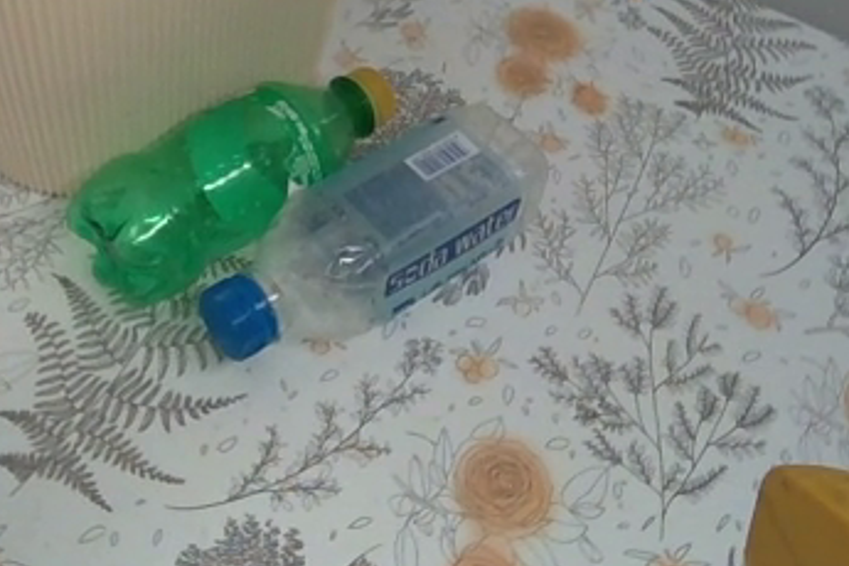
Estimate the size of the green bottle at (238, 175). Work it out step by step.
Actual span ≈ 14.8 cm
Opposite edges: (94, 255), (378, 98)
Span in pixels = √((378 − 94)² + (255 − 98)²) = 325 px
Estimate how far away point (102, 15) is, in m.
0.37
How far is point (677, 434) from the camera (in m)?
0.40
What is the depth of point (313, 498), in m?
0.37
